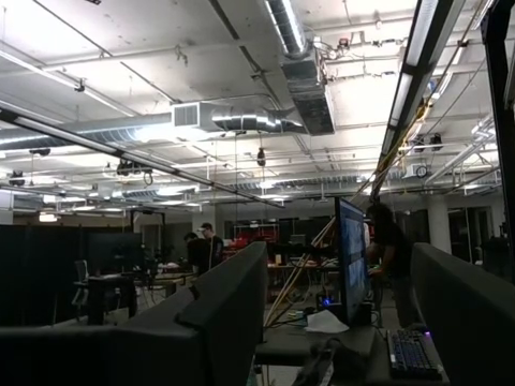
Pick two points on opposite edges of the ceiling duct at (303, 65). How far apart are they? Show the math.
True size ≈ 29.6 cm
Edge pixels: (283, 72), (318, 61)
Size in pixels = √((318 − 283)² + (72 − 61)²) = 37 px
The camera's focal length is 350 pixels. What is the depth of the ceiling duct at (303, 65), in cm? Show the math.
Distance = focal length × true size / size in pixels = 350 × 29.6 / 37 = 280.0 cm
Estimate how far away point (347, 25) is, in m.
2.835
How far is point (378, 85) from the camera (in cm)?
346.7
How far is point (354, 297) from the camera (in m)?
1.256
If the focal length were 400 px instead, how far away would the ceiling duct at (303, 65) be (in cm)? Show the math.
Distance = focal length × true size / size in pixels = 400 × 29.6 / 37 = 320.0 cm
